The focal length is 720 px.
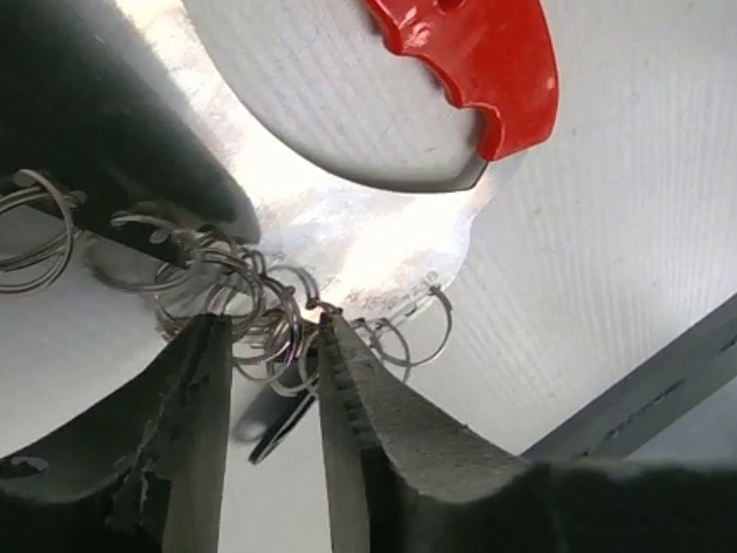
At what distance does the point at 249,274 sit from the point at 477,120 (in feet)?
0.207

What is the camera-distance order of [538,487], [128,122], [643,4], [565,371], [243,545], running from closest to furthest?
[538,487], [128,122], [643,4], [243,545], [565,371]

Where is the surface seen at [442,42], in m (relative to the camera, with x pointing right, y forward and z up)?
(0.014, 0.141, 0.046)

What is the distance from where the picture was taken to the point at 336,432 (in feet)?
0.365

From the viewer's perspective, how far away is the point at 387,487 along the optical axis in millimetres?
64

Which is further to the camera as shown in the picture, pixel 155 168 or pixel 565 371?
pixel 565 371

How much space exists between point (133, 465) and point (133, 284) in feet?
0.248

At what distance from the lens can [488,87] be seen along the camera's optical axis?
0.157 m

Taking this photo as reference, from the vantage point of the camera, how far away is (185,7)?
0.109 meters

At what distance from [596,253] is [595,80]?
7.7cm

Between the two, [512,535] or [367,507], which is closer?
[512,535]

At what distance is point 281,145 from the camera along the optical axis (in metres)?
0.136

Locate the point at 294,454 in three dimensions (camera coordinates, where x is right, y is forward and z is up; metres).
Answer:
(-0.024, 0.229, -0.056)

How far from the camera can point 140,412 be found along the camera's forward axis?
0.089 m

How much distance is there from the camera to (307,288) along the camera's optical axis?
169 mm

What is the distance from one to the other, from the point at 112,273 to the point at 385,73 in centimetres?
6.6

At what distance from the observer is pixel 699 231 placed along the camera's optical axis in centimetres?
27.8

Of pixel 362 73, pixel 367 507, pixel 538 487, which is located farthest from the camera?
pixel 362 73

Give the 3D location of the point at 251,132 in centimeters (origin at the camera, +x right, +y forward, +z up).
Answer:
(-2.2, 13.0, 2.7)

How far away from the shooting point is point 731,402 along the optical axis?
50.8 centimetres

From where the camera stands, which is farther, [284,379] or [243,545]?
[243,545]

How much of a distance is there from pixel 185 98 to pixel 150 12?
0.055ft

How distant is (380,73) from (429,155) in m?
0.029
